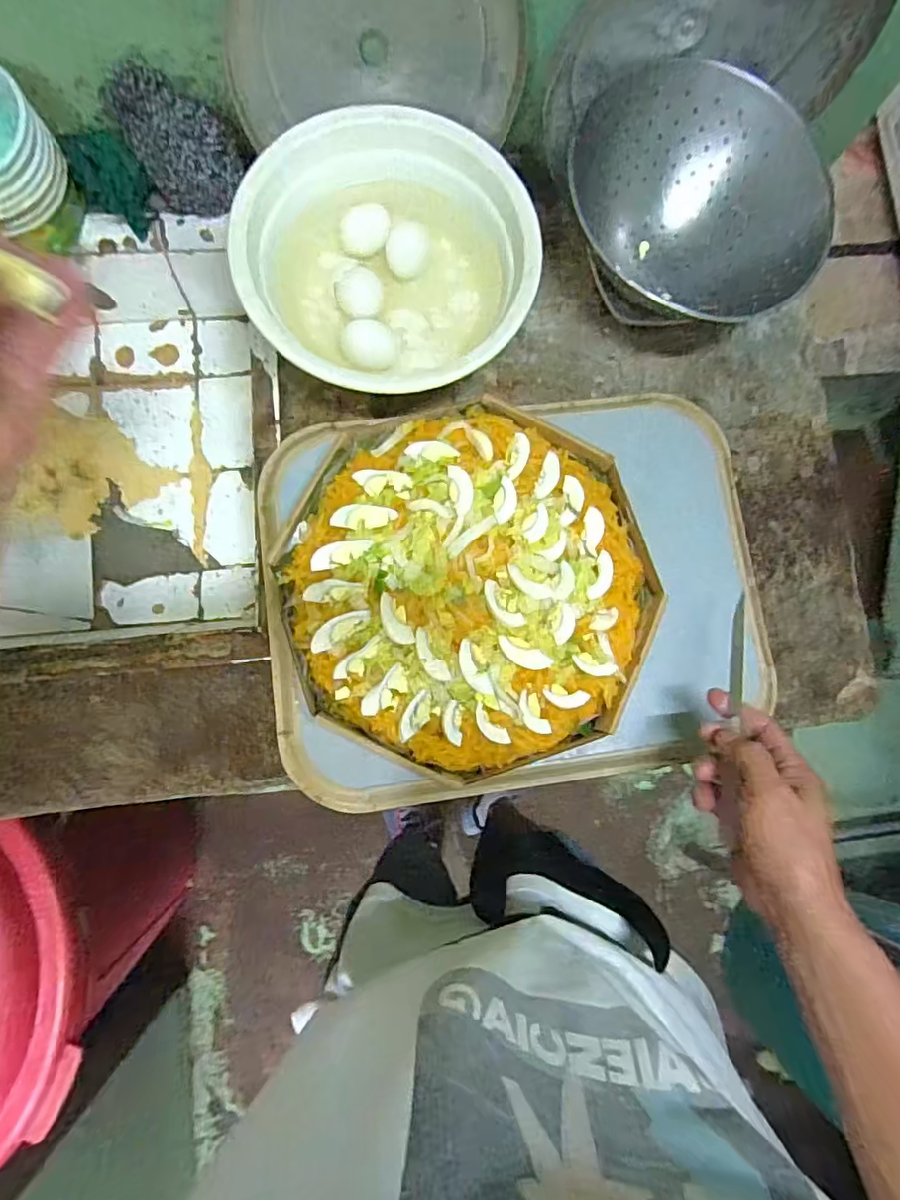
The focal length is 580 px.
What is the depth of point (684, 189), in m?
0.50
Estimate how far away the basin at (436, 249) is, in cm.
52.2
